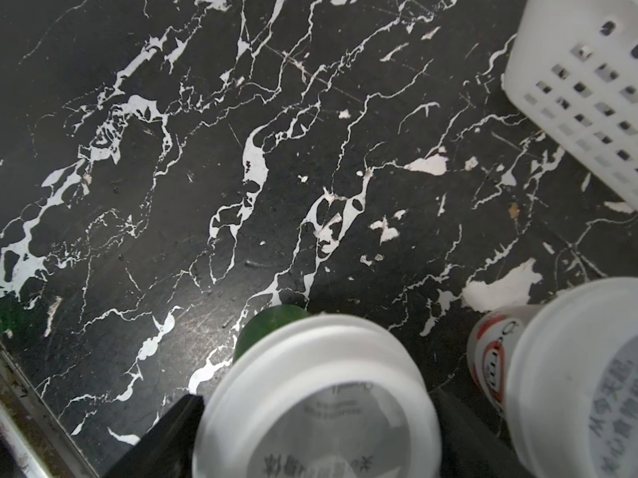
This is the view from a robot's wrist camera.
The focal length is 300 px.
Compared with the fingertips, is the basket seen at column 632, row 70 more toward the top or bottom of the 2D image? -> top
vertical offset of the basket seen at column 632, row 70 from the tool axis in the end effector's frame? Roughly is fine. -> 9 centimeters up
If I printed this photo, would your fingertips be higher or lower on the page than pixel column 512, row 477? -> higher
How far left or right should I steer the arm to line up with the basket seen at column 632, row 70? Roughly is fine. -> 10 centimeters to the right
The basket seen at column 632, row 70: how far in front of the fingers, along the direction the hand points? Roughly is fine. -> 5 centimeters
